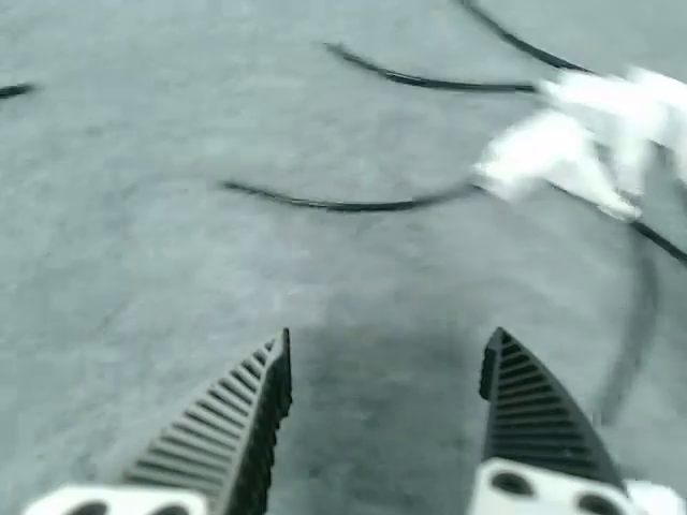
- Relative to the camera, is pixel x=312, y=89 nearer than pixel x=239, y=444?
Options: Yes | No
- No
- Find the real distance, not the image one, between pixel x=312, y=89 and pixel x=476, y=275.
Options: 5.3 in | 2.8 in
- 5.3 in
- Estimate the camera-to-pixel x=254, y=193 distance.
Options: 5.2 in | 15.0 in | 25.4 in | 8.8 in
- 8.8 in
